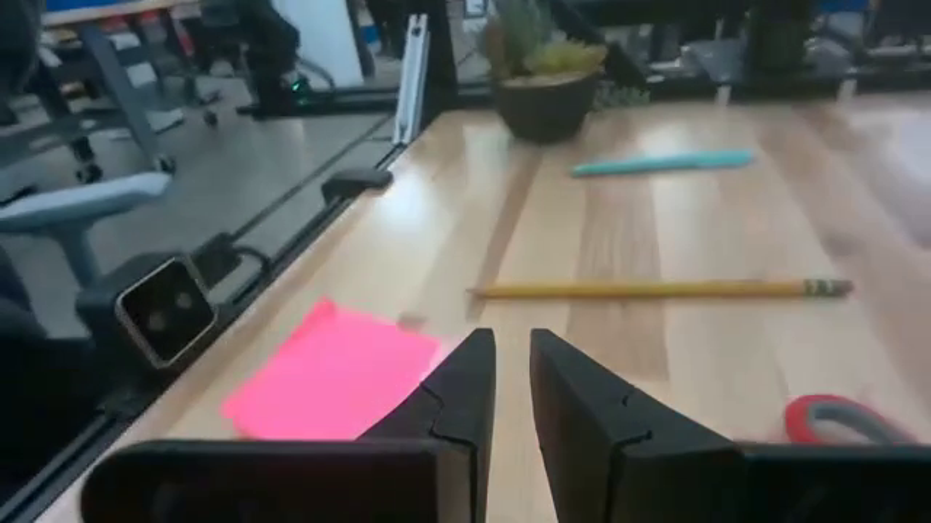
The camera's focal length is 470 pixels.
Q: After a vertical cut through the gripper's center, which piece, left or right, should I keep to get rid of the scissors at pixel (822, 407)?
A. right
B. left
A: B
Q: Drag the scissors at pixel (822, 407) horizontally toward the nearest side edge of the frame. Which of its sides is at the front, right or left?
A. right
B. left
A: A
